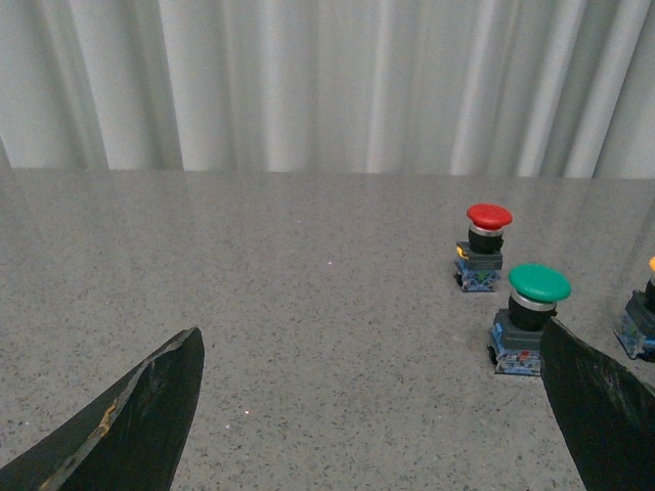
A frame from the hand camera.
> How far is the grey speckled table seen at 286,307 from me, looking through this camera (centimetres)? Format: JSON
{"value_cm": 35.8}
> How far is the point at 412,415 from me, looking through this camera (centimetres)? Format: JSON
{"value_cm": 26.1}
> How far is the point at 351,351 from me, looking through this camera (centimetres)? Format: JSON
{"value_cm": 31.1}
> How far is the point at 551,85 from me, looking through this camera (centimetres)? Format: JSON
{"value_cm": 59.5}
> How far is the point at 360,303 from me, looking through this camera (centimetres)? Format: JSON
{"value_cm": 36.5}
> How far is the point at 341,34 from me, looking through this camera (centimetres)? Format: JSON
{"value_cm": 58.6}
